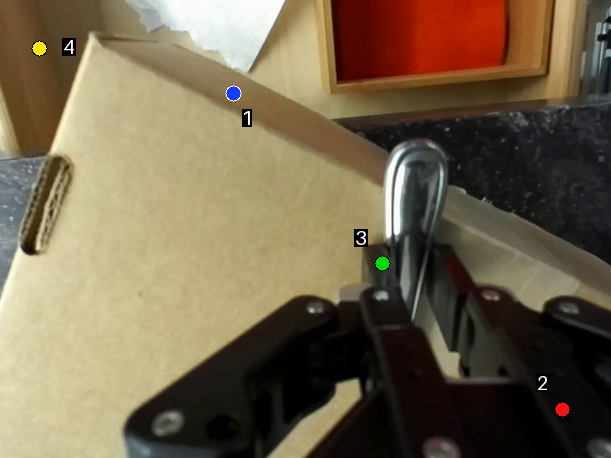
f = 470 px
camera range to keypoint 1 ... 167 millimeters.
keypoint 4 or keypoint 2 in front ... Keypoint 2.
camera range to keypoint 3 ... 151 millimeters.
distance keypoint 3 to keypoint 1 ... 79 millimeters.
